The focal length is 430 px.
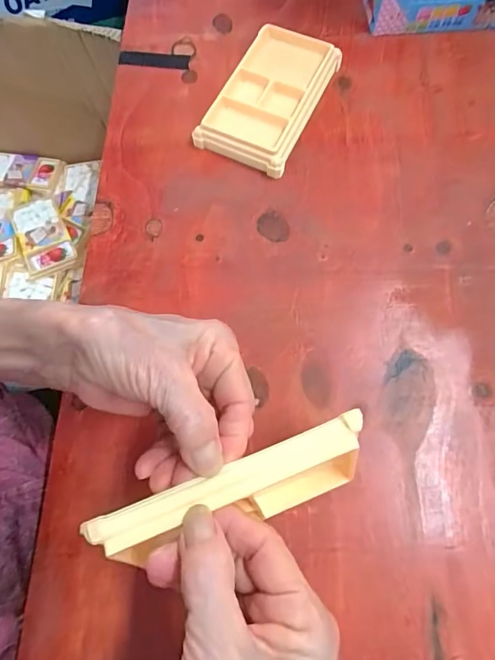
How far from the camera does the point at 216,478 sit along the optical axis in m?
0.218

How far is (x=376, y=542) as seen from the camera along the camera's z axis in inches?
11.06

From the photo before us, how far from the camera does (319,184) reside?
33.9 centimetres

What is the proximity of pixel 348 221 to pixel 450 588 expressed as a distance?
0.241 m

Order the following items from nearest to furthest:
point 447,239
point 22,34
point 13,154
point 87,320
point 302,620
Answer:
point 302,620 → point 87,320 → point 447,239 → point 22,34 → point 13,154

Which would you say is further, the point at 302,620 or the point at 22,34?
the point at 22,34

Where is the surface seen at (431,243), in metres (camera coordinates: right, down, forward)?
(0.145, -0.071, 0.326)

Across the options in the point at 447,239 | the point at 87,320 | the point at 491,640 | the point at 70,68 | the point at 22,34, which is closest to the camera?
the point at 87,320

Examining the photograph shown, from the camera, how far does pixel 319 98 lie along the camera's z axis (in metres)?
0.347

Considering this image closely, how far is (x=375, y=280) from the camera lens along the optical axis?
0.320 m

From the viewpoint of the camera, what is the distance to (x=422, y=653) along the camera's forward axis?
26.8cm

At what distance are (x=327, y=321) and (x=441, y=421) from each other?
0.322ft

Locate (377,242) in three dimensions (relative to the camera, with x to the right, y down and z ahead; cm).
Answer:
(10.1, -7.1, 32.4)

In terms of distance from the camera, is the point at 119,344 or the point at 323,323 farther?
the point at 323,323

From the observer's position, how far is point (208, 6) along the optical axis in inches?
15.53

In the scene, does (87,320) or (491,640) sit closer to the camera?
(87,320)

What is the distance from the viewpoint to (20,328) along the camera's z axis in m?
0.233

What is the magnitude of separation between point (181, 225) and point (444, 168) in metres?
0.228

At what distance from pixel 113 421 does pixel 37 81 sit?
0.557 meters

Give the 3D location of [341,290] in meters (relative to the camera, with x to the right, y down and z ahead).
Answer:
(0.071, -0.033, 0.320)

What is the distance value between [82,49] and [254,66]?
1.051 feet

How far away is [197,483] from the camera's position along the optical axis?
0.217 m

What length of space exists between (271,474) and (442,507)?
0.436ft
